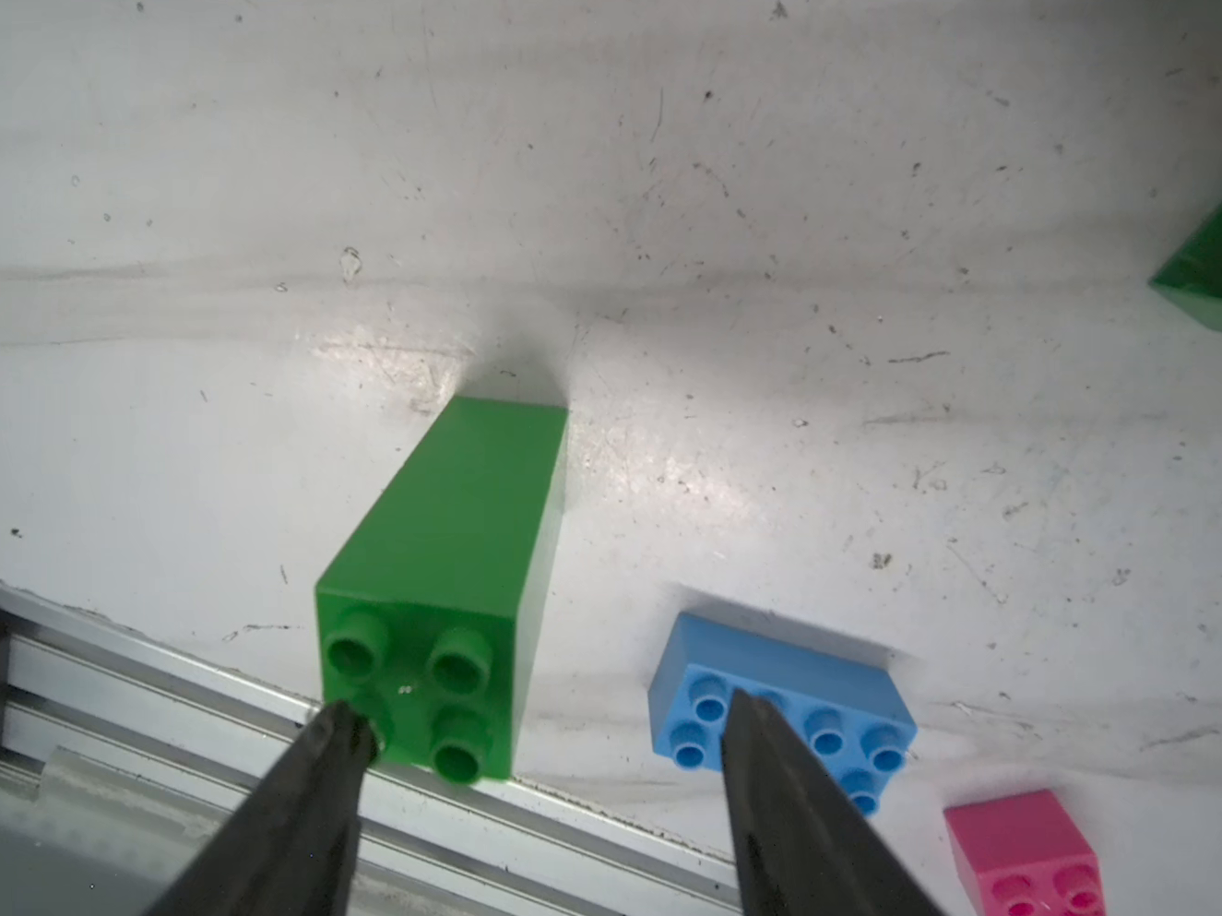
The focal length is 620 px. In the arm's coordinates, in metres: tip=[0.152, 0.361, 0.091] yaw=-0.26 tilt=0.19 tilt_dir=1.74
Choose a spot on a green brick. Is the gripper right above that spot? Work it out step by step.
Green brick: pixel (434, 583)
Where the gripper would land: (575, 488)
Error right in the picture ~ -0.019 m
Error up in the picture ~ 0.021 m (as if seen from straight overhead; perspective puts the point's pixel below the landing spot)
Picture right, in the arm's axes = (cos(yaw), sin(yaw)) = (cos(-0.26), sin(-0.26)) = (0.966, -0.257)
Picture up, in the arm's axes = (-sin(yaw), cos(yaw)) = (0.257, 0.966)
Move = error right * picture right + error up * picture up = -0.019 * (0.966, -0.257) + 0.021 * (0.257, 0.966) = (-0.013, 0.025) m
Goal = tip + move = (0.152, 0.361) + (-0.013, 0.025) = (0.139, 0.386) m
Length of the move = sqrt((-0.013)**2 + 0.025**2) = 0.028 m
Lined up (within 0.02 m)? 0.028 >= 0.02, so no
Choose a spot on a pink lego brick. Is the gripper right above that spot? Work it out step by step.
Pink lego brick: pixel (1030, 872)
Where the gripper would land: (575, 488)
Error right in the picture ~ 0.131 m
Error up in the picture ~ -0.099 m
Picture right, in the arm's axes = (cos(yaw), sin(yaw)) = (cos(-0.26), sin(-0.26)) = (0.966, -0.257)
Picture up, in the arm's axes = (-sin(yaw), cos(yaw)) = (0.257, 0.966)
Move = error right * picture right + error up * picture up = 0.131 * (0.966, -0.257) + (-0.099) * (0.257, 0.966) = (0.101, -0.129) m
Goal = tip + move = (0.152, 0.361) + (0.101, -0.129) = (0.253, 0.232) m
Length of the move = sqrt(0.101**2 + (-0.129)**2) = 0.164 m
Lined up (within 0.02 m)? 0.164 >= 0.02, so no
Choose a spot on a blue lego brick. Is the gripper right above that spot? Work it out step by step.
Blue lego brick: pixel (840, 703)
Where the gripper would land: (575, 488)
Error right in the picture ~ 0.072 m
Error up in the picture ~ -0.047 m
Picture right, in the arm's axes = (cos(yaw), sin(yaw)) = (cos(-0.26), sin(-0.26)) = (0.966, -0.257)
Picture up, in the arm's axes = (-sin(yaw), cos(yaw)) = (0.257, 0.966)
Move = error right * picture right + error up * picture up = 0.072 * (0.966, -0.257) + (-0.047) * (0.257, 0.966) = (0.057, -0.064) m
Goal = tip + move = (0.152, 0.361) + (0.057, -0.064) = (0.209, 0.297) m
Length of the move = sqrt(0.057**2 + (-0.064)**2) = 0.086 m
Lined up (within 0.02 m)? 0.086 >= 0.02, so no
